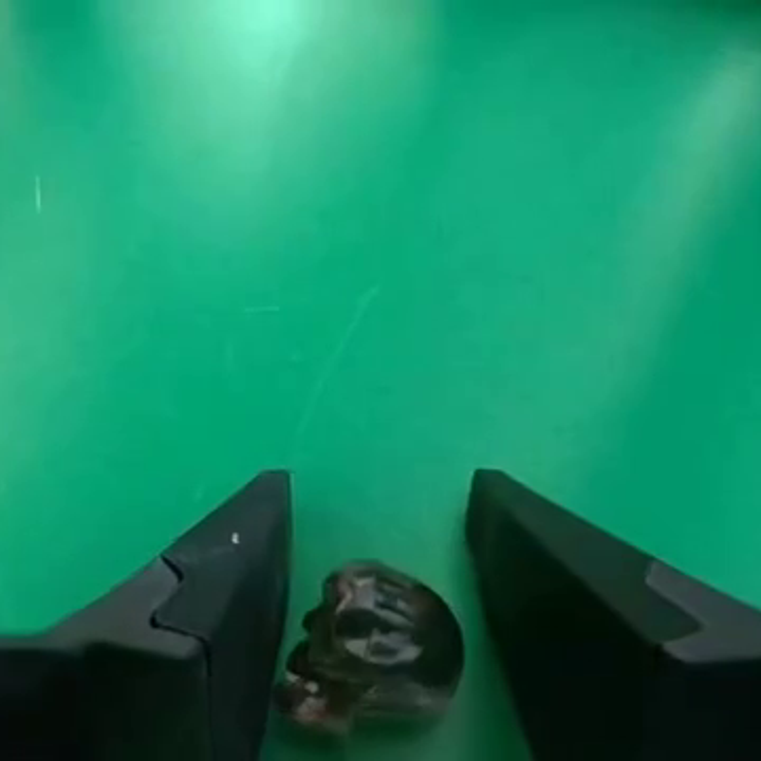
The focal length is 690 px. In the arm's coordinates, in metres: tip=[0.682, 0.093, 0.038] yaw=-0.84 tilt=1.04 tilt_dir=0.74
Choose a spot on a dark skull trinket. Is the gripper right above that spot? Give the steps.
Dark skull trinket: pixel (373, 647)
Going straight down, the gripper lands at: (384, 503)
Gap right in the image ≈ -0.004 m
Gap up in the image ≈ -0.026 m
Image right, in the arm's axes = (cos(yaw), sin(yaw)) = (cos(-0.84), sin(-0.84)) = (0.667, -0.745)
Image up, in the arm's axes = (-sin(yaw), cos(yaw)) = (0.745, 0.667)
Move = gap right × image right + gap up × image up = -0.004 × (0.667, -0.745) + (-0.026) × (0.745, 0.667) = (-0.022, -0.014) m
New position = tip + move = (0.682, 0.093) + (-0.022, -0.014) = (0.660, 0.079) m
Length of the move = √((-0.022)² + (-0.014)²) = 0.026 m
Lined up (within 0.02 m)? 0.026 ≥ 0.02, so no
